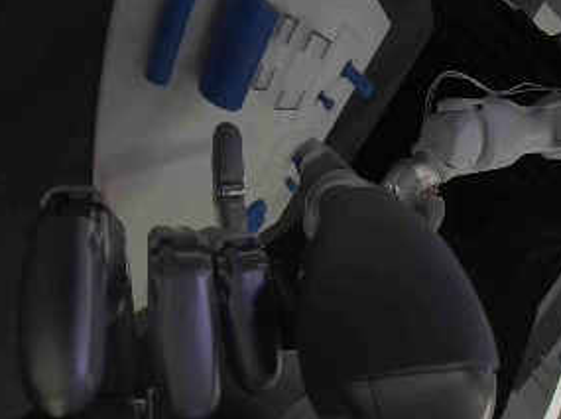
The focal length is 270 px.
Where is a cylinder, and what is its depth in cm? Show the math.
Location: (233, 50)
Edges: (211, 37), (260, 59)
Apparent size = √((260 − 211)² + (59 − 37)²) = 54 px
True size ≈ 3.1 cm
Depth = focal length × true size ÷ apparent size = 270 × 3.1 ÷ 54 = 15.5 cm
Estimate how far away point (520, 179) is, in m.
0.888
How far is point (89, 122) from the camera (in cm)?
12.2
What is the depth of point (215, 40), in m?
0.145
